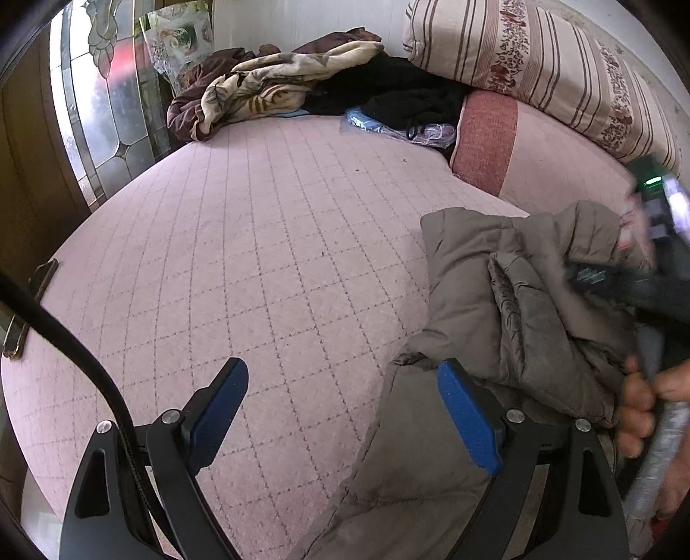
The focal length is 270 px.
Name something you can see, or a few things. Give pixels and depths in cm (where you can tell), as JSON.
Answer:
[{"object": "grey-olive quilted jacket", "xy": [518, 302], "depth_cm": 15.7}, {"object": "plastic bag", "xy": [435, 134], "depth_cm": 46.2}, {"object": "pink quilted bed", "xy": [259, 241], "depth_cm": 26.4}, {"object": "glass door panel", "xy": [99, 108]}, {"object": "pink bolster", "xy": [539, 151], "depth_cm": 35.3}]

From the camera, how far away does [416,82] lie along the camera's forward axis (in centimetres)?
45.1

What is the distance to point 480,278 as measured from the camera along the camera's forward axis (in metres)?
0.185

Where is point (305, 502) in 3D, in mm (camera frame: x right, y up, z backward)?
(-24, -133, -124)

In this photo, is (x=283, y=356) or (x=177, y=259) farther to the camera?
(x=177, y=259)

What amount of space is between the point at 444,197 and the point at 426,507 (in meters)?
0.388

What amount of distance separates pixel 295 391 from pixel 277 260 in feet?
0.421

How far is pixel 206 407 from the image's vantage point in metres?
0.074

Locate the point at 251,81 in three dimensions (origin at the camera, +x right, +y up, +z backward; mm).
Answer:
(-201, 450, -421)

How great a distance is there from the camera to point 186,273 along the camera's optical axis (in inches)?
9.00

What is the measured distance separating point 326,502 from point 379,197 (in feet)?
1.101

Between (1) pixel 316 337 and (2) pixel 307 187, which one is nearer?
(1) pixel 316 337

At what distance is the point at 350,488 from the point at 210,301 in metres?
0.183

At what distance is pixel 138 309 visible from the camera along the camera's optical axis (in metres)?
0.194

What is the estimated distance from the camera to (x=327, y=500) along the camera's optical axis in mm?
126

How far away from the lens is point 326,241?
0.271 m

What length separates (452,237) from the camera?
0.223m

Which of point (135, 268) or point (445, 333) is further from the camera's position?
point (135, 268)
